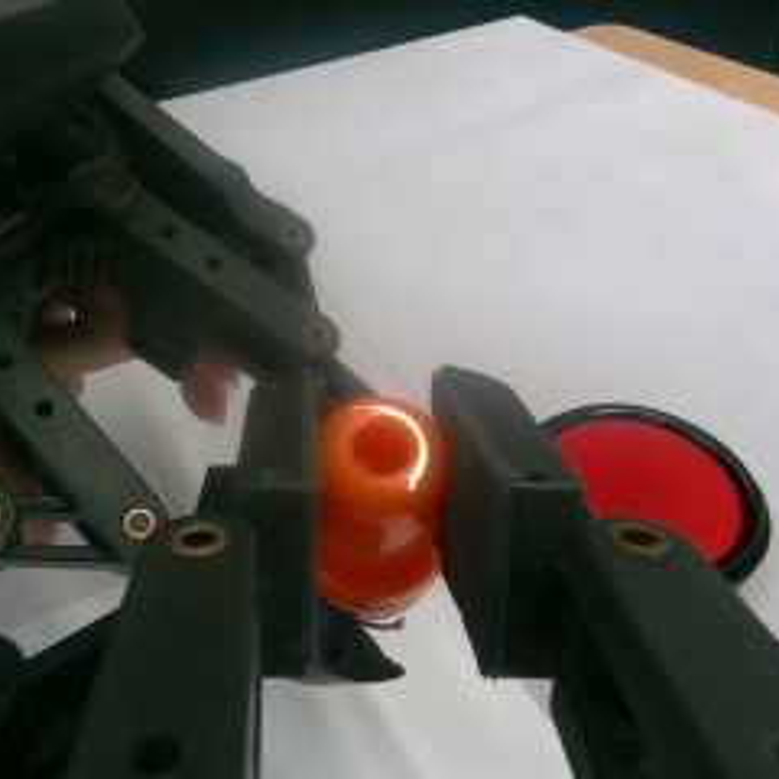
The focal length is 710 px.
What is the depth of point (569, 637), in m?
0.07
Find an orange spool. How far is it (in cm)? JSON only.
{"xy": [384, 456], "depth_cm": 9.5}
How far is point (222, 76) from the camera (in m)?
0.51
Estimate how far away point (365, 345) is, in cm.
27.5
